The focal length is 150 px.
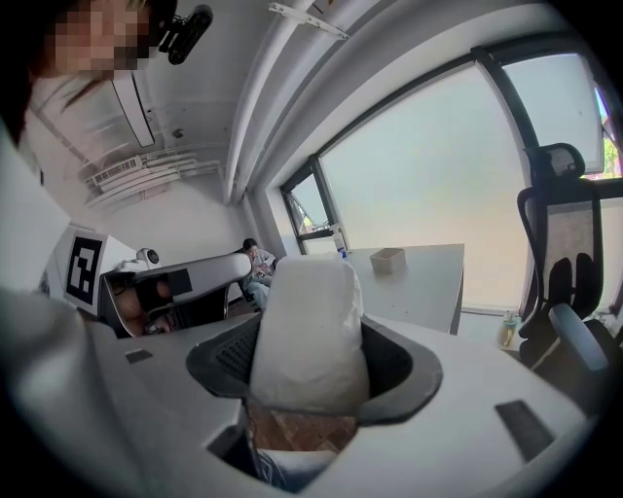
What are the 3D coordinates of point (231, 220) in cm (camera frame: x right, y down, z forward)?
(-158.7, -48.6, 260.7)

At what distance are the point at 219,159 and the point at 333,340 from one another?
3281mm

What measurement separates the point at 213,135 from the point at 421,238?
11.215ft

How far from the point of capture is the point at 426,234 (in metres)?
0.942

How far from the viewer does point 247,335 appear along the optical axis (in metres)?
0.084

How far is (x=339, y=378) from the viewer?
7.1 cm

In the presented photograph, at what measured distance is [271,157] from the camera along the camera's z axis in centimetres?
159.8

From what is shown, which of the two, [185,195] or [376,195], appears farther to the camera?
[185,195]

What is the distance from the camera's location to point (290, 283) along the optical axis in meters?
0.104

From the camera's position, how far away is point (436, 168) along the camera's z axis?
2.392 feet

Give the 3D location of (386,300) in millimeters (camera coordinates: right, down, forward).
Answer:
(240, 179, 437)

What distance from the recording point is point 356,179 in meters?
1.254

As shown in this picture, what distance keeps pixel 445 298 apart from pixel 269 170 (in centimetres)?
206.2

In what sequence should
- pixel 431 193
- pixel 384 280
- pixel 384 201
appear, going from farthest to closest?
1. pixel 384 201
2. pixel 431 193
3. pixel 384 280

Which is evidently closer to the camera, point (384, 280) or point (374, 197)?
point (384, 280)

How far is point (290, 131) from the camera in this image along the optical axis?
1188 mm

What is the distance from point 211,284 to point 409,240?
4.245 feet

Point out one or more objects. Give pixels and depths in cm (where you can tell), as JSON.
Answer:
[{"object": "packet", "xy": [316, 335], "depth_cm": 8.4}, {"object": "container", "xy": [386, 258]}]
